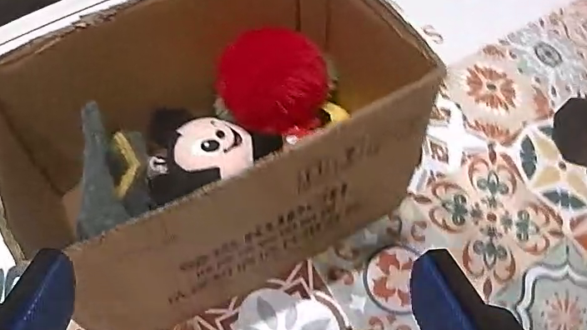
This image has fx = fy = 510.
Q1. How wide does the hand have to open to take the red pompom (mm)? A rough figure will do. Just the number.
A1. 81

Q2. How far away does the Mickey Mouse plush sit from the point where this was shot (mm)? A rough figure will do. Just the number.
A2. 335

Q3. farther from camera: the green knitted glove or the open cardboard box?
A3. green knitted glove

